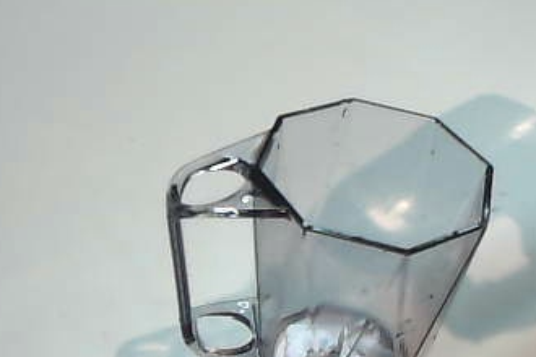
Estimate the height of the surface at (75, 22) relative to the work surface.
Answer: ~0 mm
